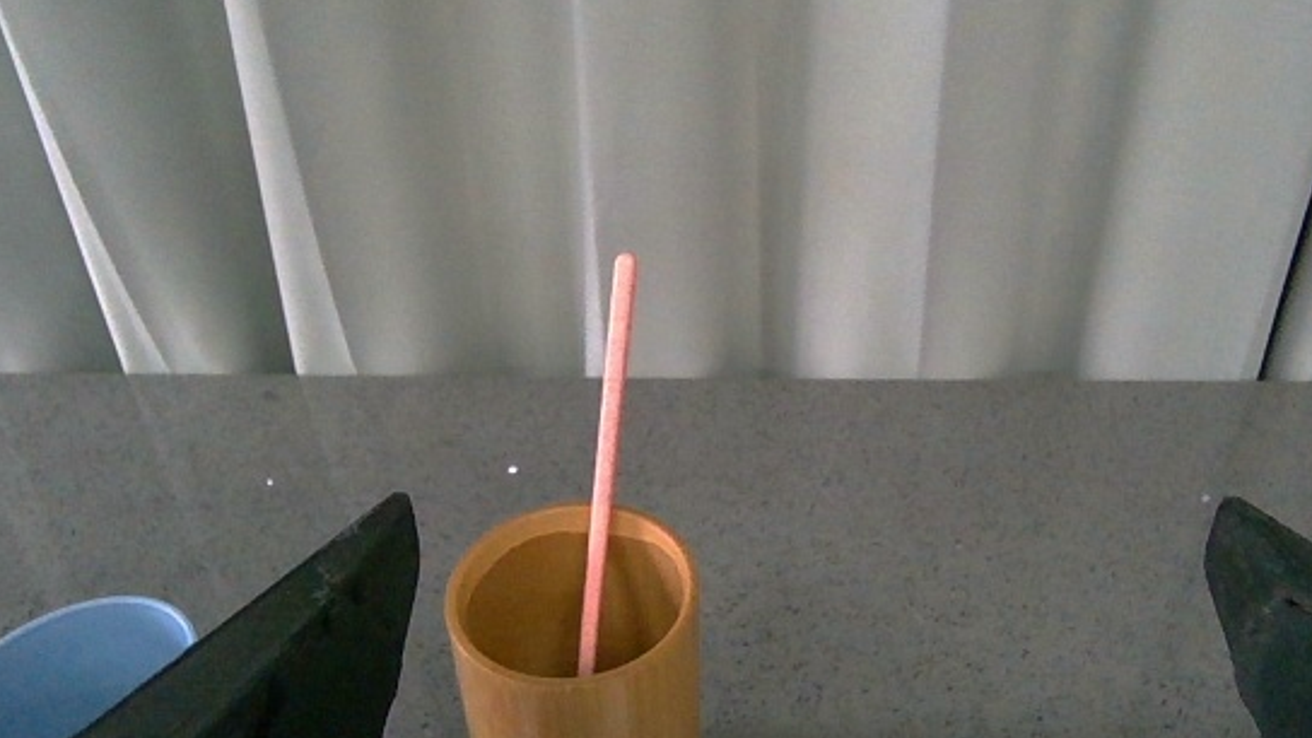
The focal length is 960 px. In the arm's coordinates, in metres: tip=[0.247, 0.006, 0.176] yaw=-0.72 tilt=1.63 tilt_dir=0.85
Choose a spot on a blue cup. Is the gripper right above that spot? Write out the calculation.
Blue cup: at (73, 662)
Where the gripper would land: below the image
Error right in the image ≈ -0.237 m
Error up in the image ≈ 0.158 m
Image right, in the arm's axes = (cos(yaw), sin(yaw)) = (cos(-0.72), sin(-0.72)) = (0.752, -0.659)
Image up, in the arm's axes = (-sin(yaw), cos(yaw)) = (0.659, 0.752)
Move = error right * image right + error up * image up = -0.237 * (0.752, -0.659) + 0.158 * (0.659, 0.752) = (-0.074, 0.275) m
Target = tip + move = (0.247, 0.006) + (-0.074, 0.275) = (0.173, 0.281) m
Distance to move = sqrt((-0.074)^2 + 0.275^2) = 0.285 m
Lined up (within 0.02 m)? 0.285 >= 0.02, so no
